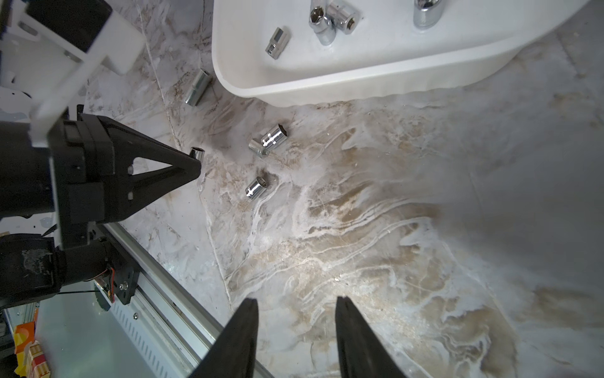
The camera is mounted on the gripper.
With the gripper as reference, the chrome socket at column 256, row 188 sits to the left.
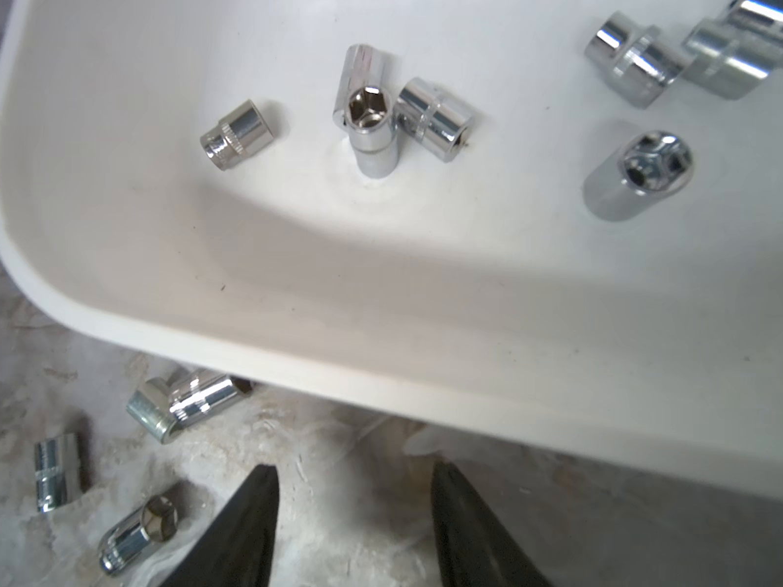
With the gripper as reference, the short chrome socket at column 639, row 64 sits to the right.
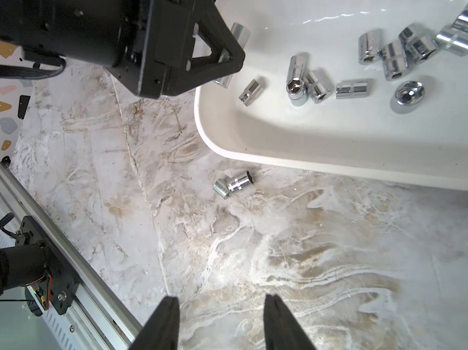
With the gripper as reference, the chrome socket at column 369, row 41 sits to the right.
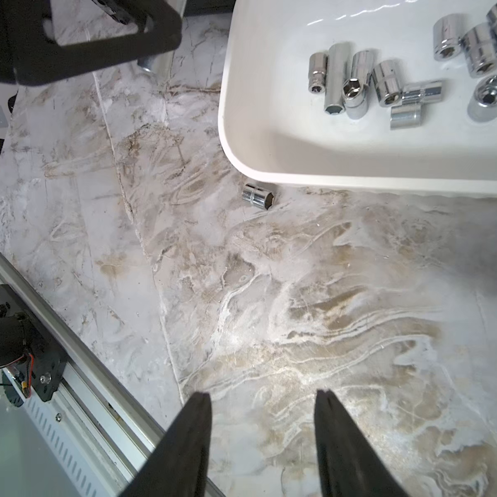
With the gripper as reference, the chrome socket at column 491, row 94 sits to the right.
